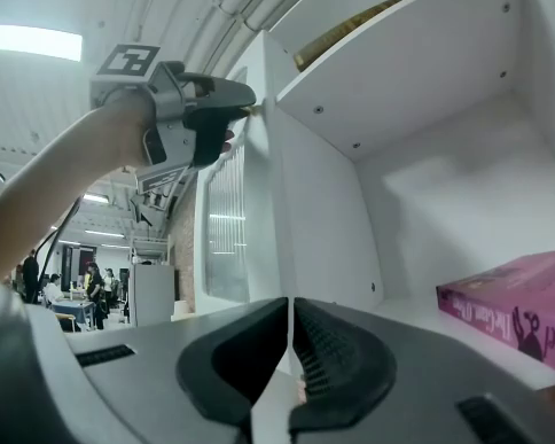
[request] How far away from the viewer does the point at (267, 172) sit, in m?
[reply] Approximately 0.176 m
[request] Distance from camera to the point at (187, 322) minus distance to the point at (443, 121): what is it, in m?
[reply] Approximately -0.143 m
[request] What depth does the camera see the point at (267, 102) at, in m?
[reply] Approximately 0.209 m
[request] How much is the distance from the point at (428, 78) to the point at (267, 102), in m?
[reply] Approximately 0.237 m
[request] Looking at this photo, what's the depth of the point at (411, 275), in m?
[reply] Approximately 0.257 m
